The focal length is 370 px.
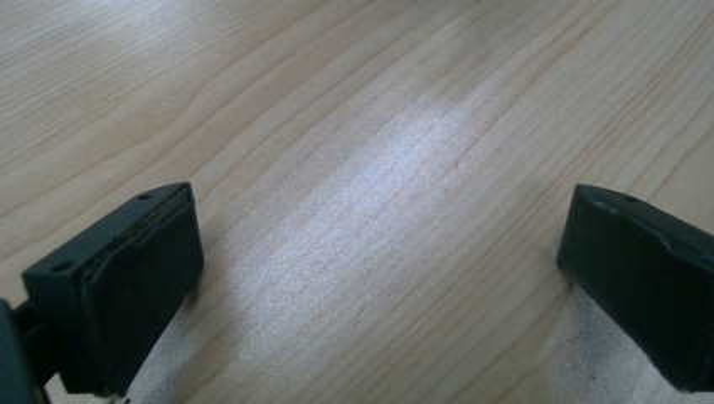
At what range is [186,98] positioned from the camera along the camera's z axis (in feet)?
0.381

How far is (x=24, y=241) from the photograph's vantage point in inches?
3.83

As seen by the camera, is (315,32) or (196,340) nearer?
(196,340)

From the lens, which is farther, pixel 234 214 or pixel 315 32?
pixel 315 32

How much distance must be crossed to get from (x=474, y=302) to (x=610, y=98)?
84 mm

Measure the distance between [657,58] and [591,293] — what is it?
0.101 metres

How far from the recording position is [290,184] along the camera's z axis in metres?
0.105

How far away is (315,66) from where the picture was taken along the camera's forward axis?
122 millimetres

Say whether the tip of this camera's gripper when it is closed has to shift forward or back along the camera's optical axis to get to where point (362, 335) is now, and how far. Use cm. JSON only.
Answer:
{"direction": "back", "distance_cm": 2.2}

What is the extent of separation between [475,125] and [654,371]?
7.8cm

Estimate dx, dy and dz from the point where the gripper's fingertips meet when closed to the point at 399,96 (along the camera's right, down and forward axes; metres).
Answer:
(0.004, -0.036, 0.006)

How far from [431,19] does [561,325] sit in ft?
0.355

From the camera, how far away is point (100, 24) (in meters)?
0.128

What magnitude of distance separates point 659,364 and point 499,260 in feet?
0.130

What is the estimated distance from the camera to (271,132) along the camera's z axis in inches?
4.40

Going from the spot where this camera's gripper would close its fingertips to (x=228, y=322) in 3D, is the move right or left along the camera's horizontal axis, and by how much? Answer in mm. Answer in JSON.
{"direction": "left", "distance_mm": 42}

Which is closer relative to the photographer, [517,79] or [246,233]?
[246,233]

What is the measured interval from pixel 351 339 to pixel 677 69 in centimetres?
14.1

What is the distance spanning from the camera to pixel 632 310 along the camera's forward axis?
0.222 ft

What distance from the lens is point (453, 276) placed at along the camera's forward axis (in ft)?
0.314

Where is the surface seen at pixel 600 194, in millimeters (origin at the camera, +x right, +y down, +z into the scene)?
(50, -2, 75)

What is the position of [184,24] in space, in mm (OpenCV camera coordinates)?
(-61, -63, 129)

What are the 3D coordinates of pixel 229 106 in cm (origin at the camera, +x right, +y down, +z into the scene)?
(-4.0, -3.0, 11.5)

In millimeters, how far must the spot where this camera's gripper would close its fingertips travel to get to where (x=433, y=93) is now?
41

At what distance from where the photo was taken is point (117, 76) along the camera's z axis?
11.9cm
